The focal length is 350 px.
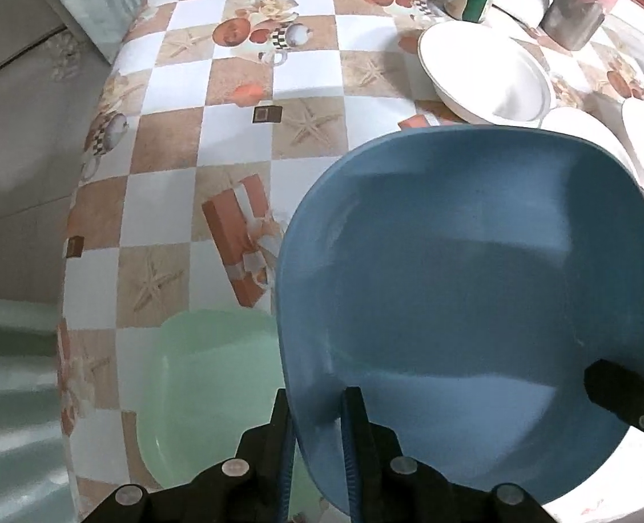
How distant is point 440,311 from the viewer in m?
0.129

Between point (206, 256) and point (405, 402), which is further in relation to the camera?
point (206, 256)

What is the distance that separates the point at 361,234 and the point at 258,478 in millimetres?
85

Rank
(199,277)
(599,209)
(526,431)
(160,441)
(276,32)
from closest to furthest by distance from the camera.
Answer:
(599,209) → (526,431) → (160,441) → (199,277) → (276,32)

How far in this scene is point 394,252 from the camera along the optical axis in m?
0.127

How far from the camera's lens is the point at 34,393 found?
52.8 centimetres

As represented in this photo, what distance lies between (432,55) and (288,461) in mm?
311

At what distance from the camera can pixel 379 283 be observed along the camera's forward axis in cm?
12.7

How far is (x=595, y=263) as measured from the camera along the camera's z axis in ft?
0.361

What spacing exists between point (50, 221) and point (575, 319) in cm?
123.0

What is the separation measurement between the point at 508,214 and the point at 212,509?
135 millimetres

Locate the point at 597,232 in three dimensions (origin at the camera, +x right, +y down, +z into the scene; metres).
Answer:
(0.108, -0.016, 0.106)

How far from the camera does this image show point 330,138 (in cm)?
27.3

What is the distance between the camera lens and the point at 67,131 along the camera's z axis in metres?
0.937

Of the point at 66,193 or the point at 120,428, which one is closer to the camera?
the point at 120,428

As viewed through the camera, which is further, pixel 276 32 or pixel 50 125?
pixel 50 125

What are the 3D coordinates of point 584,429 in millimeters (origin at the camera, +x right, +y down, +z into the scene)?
(117, 68, 109)

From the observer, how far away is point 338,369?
12.5 centimetres

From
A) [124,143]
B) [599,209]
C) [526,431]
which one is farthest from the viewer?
[124,143]

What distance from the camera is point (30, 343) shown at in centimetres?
54.4

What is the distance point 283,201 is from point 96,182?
17.3 cm

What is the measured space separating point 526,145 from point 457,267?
0.177 feet

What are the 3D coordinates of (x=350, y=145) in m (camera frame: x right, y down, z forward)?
(0.023, -0.094, 0.271)
